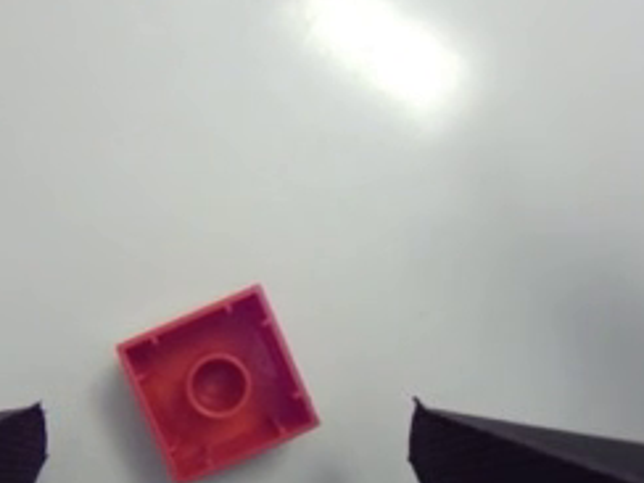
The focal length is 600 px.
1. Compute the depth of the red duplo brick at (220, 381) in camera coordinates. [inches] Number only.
4.7
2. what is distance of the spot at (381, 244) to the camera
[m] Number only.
0.149
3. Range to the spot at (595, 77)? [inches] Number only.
6.7
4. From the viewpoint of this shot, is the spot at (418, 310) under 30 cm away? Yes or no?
yes
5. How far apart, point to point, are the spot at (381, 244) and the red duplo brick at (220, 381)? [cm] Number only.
5.4
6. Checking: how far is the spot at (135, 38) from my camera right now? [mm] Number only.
144
